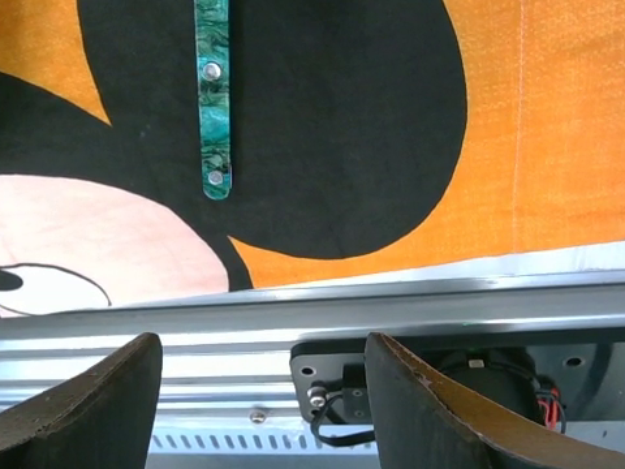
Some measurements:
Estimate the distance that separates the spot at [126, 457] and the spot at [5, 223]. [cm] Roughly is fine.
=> 18 cm.
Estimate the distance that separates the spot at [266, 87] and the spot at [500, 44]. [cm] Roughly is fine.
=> 8 cm.
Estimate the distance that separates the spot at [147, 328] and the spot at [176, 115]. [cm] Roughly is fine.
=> 14 cm.
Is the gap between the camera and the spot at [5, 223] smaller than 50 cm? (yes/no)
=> Yes.
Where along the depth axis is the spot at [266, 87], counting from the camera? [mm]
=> 194 mm.
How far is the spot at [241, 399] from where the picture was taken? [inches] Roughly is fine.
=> 13 in.
